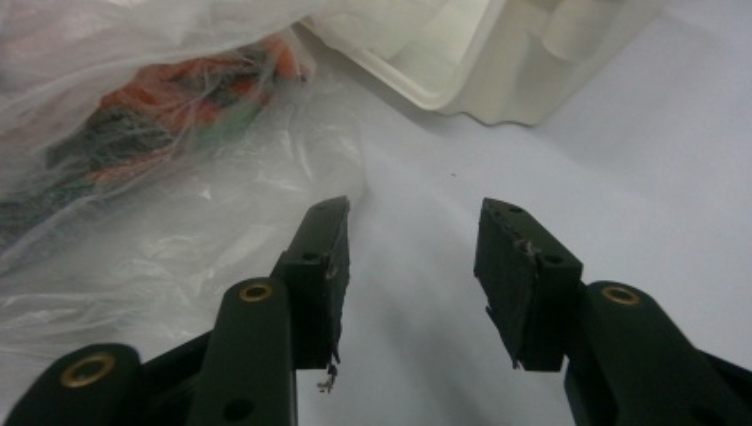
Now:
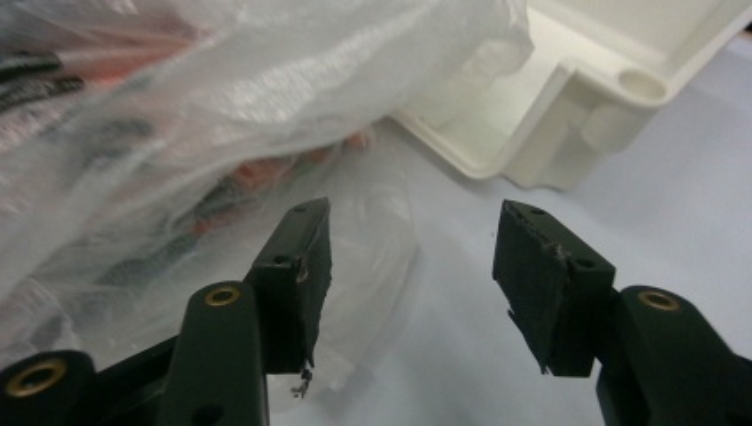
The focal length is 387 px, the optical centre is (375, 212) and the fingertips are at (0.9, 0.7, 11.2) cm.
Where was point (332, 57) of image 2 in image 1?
out of view
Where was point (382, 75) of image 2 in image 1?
out of view
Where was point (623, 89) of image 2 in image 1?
out of view
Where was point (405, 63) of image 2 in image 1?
out of view
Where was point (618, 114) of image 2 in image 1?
[583, 8]
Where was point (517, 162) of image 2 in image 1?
[476, 92]
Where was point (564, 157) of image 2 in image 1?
[528, 80]
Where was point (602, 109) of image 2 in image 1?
[564, 5]
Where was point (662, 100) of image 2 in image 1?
out of view
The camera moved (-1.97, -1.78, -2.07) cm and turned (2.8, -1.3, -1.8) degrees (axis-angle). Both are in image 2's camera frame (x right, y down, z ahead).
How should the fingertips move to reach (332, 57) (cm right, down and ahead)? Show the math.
In image 1: out of view, so can't triangulate
Estimated depth ≈ 13.1 cm
Right of the camera = (x − centre x) × depth ÷ focal length = (332 − 375) × 13.1 ÷ 387 = -1.5 cm
Down from the camera = (y − centre y) × depth ÷ focal length = (57 − 212) × 13.1 ÷ 387 = -5.2 cm
Offset = (right, down, depth) − fingertips = (-1.5, -5.2, 13.1) − (0.9, 0.7, 11.2) = (-2.4, -5.9, 1.9) cm
Would the fingertips close on that exact spot? no
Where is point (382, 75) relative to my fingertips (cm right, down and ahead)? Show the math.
In image 1: out of view, so can't triangulate
Estimated depth ≈ 13.6 cm
Right of the camera = (x − centre x) × depth ÷ focal length = (382 − 375) × 13.6 ÷ 387 = 0.2 cm
Down from the camera = (y − centre y) × depth ÷ focal length = (75 − 212) × 13.6 ÷ 387 = -4.8 cm
Offset = (right, down, depth) − fingertips = (0.2, -4.8, 13.6) − (0.9, 0.7, 11.2) = (-0.7, -5.5, 2.4) cm
Would the fingertips close on that exact spot? no
